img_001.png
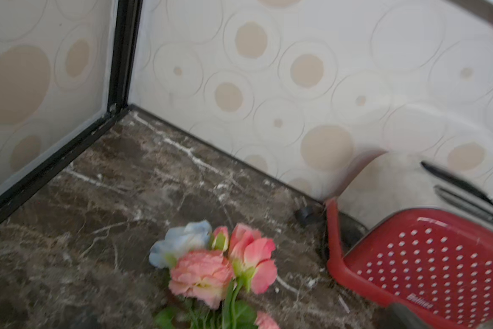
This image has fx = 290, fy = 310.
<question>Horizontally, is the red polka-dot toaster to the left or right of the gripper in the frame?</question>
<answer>Right.</answer>
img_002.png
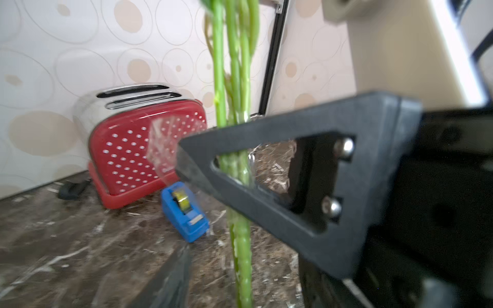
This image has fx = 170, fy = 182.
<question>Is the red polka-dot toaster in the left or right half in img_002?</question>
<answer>Left.</answer>
